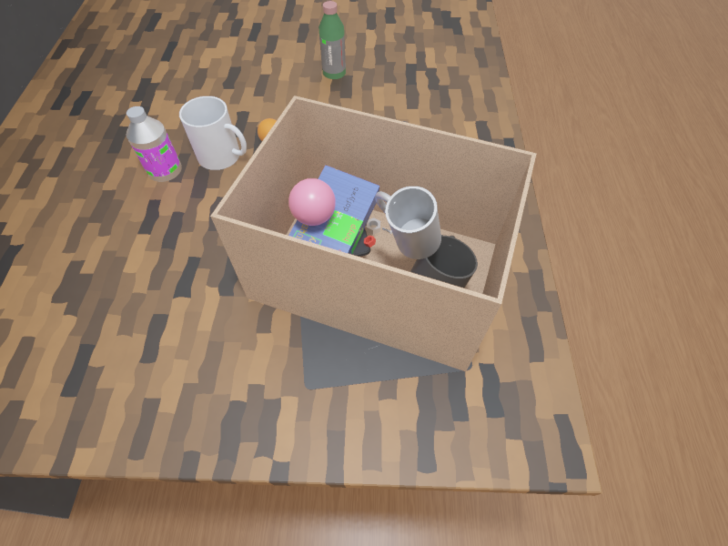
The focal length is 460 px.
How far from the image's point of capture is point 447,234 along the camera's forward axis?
33.50 inches

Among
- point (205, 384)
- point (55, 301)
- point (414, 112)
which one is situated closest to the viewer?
point (205, 384)

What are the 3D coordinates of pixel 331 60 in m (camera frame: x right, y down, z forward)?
(-0.075, -0.492, 1.063)

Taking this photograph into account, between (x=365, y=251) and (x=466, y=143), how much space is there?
22.0cm

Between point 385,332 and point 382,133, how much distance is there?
31.0 centimetres

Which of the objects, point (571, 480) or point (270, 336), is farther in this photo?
point (270, 336)

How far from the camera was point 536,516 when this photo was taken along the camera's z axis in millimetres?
1286

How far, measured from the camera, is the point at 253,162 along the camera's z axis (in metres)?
0.65

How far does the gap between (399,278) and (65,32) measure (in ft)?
4.07

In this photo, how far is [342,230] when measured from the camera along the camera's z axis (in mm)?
681

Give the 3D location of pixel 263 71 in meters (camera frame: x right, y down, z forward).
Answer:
(-0.246, -0.492, 1.122)

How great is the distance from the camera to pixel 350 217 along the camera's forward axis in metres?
0.69

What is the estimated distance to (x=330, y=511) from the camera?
129.3 centimetres

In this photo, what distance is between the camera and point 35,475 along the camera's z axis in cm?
64.2

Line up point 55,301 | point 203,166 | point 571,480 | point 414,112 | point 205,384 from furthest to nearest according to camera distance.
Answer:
point 414,112 > point 203,166 > point 55,301 > point 205,384 > point 571,480

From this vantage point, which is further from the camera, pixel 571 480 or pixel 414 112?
pixel 414 112

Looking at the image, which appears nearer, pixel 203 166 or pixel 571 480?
pixel 571 480

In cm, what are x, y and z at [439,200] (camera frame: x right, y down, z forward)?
(13.0, -12.6, 79.7)

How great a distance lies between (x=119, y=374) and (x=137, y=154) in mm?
418

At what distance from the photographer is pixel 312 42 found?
3.895 feet

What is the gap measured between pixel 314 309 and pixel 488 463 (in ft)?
1.10

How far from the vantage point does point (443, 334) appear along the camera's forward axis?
0.64 metres

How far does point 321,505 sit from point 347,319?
2.748 feet
